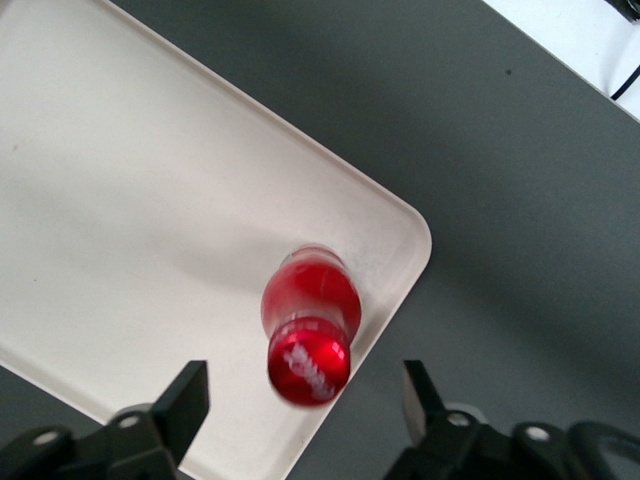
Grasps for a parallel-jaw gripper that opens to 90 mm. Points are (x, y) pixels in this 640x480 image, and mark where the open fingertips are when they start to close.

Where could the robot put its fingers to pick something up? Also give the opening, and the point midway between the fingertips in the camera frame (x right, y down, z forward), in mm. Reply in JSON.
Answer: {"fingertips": [[241, 344], [364, 312]], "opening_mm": 57, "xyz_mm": [-10, 40, 174]}

